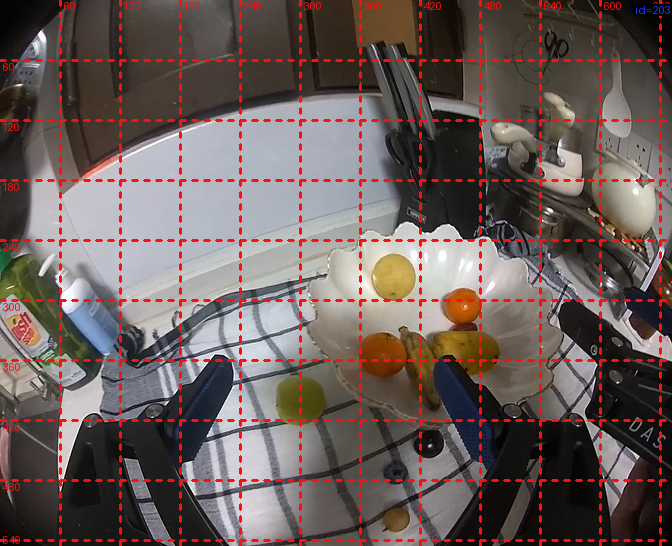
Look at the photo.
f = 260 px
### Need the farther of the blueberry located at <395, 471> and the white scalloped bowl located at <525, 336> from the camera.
the white scalloped bowl

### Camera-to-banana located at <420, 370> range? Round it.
23 cm

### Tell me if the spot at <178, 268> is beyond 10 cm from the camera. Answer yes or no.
yes

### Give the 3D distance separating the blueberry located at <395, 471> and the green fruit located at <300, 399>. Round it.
11 cm

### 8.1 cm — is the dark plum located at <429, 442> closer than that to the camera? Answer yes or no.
no

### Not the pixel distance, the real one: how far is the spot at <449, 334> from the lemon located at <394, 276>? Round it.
10 cm

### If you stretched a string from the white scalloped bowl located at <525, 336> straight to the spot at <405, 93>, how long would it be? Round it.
32 cm

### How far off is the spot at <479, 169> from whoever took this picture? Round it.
32 cm

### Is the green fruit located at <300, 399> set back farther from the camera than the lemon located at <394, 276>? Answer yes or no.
no

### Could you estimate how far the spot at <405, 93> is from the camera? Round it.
24 cm

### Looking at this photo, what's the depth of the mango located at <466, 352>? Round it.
22 cm

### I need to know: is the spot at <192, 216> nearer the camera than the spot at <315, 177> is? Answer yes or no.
yes

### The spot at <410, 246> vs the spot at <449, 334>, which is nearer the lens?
the spot at <449, 334>

